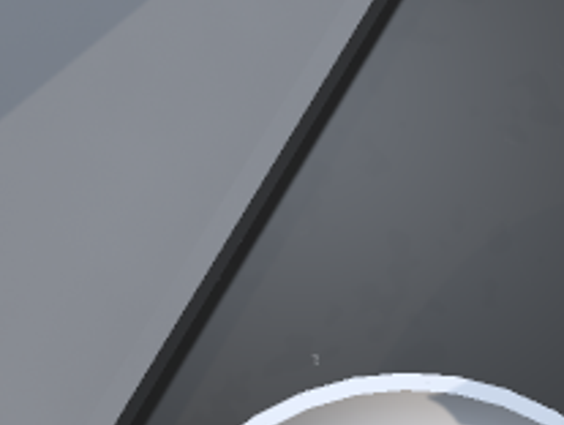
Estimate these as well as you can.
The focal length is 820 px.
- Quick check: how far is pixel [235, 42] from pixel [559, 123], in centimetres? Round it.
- I get 8 cm.
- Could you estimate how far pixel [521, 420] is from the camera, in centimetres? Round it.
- It's roughly 14 cm from the lens.
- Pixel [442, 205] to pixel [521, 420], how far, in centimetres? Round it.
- 5 cm
